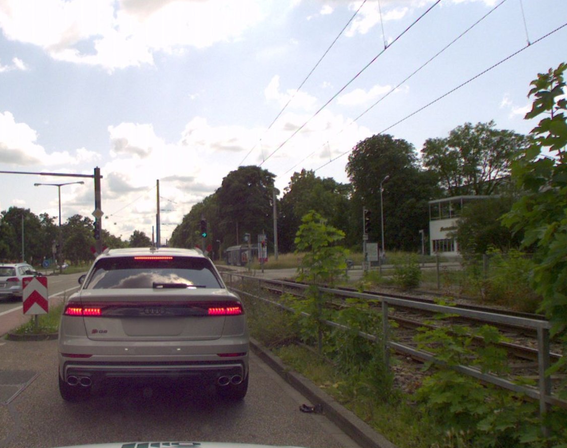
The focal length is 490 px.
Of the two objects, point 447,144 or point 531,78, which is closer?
point 531,78

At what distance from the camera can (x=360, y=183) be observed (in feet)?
259

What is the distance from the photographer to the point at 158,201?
184 ft

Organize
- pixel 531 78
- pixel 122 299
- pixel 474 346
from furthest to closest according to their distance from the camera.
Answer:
pixel 122 299, pixel 474 346, pixel 531 78

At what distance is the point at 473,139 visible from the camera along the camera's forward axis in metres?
79.3

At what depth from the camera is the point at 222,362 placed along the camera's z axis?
454 cm

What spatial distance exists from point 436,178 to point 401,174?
17.4 feet

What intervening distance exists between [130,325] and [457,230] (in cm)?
2581

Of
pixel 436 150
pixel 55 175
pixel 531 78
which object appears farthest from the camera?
pixel 436 150

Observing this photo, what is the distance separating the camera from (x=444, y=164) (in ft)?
258

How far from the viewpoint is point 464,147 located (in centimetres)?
7876

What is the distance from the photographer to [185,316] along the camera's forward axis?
4.54 meters

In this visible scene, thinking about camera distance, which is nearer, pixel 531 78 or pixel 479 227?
pixel 531 78

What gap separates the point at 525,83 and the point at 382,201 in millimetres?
70366

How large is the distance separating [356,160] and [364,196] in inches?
215

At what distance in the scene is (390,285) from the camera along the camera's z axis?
74.5 ft

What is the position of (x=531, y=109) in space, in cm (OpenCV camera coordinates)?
(144, -68, 360)

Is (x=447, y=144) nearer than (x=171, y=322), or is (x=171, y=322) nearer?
(x=171, y=322)

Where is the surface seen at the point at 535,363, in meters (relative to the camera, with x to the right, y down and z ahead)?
(3.21, 1.89, 7.61)

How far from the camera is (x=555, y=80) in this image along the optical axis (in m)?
3.66

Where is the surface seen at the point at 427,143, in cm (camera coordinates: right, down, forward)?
(1893, -1113, 7885)

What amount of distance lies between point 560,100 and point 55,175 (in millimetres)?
20961

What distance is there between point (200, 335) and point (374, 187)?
71529 mm
